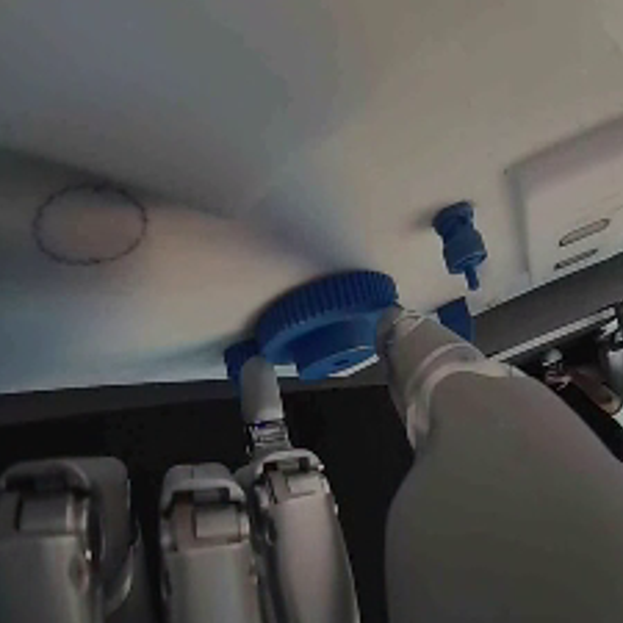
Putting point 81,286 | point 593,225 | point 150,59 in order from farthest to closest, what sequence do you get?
1. point 593,225
2. point 81,286
3. point 150,59

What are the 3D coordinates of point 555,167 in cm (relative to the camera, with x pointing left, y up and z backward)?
(-7.1, 3.9, -9.8)

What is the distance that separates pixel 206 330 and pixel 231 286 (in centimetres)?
3.1

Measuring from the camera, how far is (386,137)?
3.26 inches

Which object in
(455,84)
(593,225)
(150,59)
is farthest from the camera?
(593,225)

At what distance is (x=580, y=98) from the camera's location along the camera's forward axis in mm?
76

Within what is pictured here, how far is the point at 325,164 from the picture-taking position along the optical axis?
87 mm

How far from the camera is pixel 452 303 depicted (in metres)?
0.218

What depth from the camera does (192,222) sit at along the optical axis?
0.091 metres

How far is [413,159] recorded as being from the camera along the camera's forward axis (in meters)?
0.093

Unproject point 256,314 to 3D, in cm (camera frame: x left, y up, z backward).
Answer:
(2.2, -0.1, -15.3)

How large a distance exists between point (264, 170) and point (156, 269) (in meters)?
0.041

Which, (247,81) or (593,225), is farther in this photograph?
(593,225)

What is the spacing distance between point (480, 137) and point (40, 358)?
14.5 cm

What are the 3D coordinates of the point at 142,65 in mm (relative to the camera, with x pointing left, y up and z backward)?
(24, 29, -50)

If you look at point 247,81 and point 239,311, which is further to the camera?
point 239,311

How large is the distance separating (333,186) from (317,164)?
0.011m

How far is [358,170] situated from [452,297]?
0.142m

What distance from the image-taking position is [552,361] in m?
1.818

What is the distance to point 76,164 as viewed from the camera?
61 mm

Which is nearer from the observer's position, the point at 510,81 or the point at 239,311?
the point at 510,81

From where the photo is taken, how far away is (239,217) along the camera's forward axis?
0.313 ft
